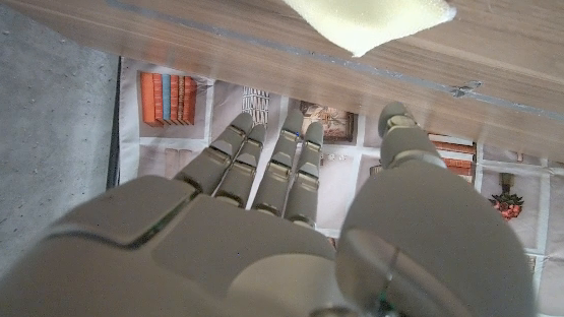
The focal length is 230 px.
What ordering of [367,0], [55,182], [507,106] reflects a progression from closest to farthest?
[367,0], [507,106], [55,182]

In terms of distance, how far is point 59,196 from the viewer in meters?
0.511

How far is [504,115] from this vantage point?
1.045 ft

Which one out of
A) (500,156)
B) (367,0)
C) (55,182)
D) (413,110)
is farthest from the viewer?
(500,156)

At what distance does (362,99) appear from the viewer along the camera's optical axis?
1.305ft

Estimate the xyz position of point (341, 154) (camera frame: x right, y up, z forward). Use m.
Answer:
(0.147, 0.008, 0.542)

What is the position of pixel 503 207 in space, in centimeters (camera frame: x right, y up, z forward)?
(56.8, -11.6, 55.1)

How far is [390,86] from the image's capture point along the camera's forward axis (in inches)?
12.28

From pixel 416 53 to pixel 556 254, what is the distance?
74.2 cm

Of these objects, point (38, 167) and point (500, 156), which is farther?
point (500, 156)

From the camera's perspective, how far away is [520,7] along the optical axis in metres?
0.130

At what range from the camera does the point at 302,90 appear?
440 mm

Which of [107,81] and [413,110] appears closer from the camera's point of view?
[413,110]

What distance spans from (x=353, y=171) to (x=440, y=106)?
0.802 feet

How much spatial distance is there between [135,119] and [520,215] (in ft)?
3.220

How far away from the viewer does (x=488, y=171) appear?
0.552m

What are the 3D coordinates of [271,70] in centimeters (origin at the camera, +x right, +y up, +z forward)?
(-1.5, 13.0, 36.0)

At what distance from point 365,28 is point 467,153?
56.8 cm

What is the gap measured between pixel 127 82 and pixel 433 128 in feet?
2.316

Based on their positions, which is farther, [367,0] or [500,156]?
[500,156]

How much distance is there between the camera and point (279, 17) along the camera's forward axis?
20.5cm

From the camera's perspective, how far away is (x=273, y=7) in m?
0.192

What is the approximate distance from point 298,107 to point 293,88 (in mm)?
101
